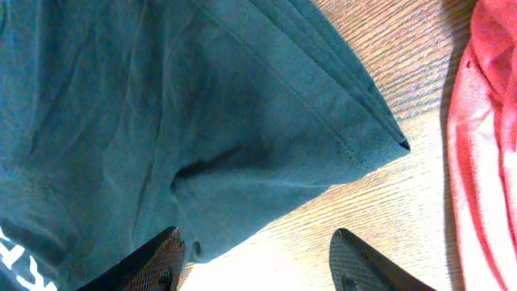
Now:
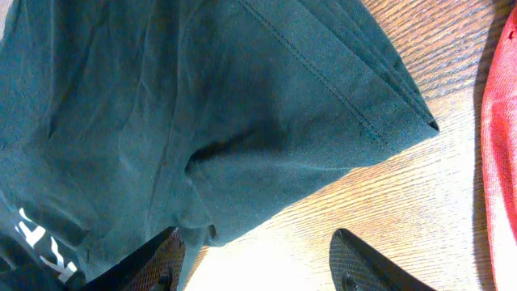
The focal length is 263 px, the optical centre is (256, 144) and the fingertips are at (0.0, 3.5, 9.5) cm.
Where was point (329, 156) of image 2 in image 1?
[310, 173]
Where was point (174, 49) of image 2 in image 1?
[159, 70]
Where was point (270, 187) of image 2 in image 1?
[254, 204]
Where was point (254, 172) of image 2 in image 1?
[237, 189]
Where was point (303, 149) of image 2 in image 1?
[284, 167]
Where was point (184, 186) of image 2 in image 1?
[169, 203]
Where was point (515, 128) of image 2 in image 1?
[477, 148]
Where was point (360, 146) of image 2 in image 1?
[338, 165]
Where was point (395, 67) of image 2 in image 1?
[369, 90]
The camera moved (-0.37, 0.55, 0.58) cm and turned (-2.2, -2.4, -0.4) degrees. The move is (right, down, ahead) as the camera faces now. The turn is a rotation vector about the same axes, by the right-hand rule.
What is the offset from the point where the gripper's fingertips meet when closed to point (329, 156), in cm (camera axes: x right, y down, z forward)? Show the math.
Match in image 1: (310, 173)
Lens distortion: small
With the camera's turn undone = (310, 173) rotated by (2.2, 2.4, 0.4) degrees = (321, 163)
Parallax in x = 321 − 329 = -8 px, too small to triangulate
Estimated depth ≈ 16.5 cm
Right of the camera = (x − centre x) × depth / focal length = (329 − 256) × 16.5 / 263 = 4.6 cm
Down from the camera = (y − centre y) × depth / focal length = (156 − 144) × 16.5 / 263 = 0.8 cm
From the fingertips = (right, down, depth) − fingertips = (4.6, 0.8, 16.5) − (0.0, 3.5, 9.5) = (4.6, -2.7, 7.0) cm
If I closed now, would that point be between the fingertips? no
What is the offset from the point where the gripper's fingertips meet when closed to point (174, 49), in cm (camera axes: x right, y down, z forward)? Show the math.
Match in image 1: (159, 70)
Lens distortion: small
With the camera's turn undone = (159, 70) rotated by (2.2, 2.4, 0.4) degrees = (171, 59)
Parallax in y = 59 − 49 = 10 px
Pixels from centre = 59 − 144 = -85 px
Depth = (focal length × move down − pixels from centre × move ahead) / parallax = (263 × 0.55 − (-85) × 0.58) / 10 = (144.65 − (-49.3)) / 10 = 193.95 / 10 = 19.4 cm
Right of the camera = (x − centre x) × depth / focal length = (174 − 256) × 19.4 / 263 = -6.0 cm
Down from the camera = (y − centre y) × depth / focal length = (49 − 144) × 19.4 / 263 = -7.0 cm
From the fingertips = (right, down, depth) − fingertips = (-6.0, -7.0, 19.4) − (0.0, 3.5, 9.5) = (-6.0, -10.5, 9.9) cm
If I closed now, would that point be between the fingertips? no
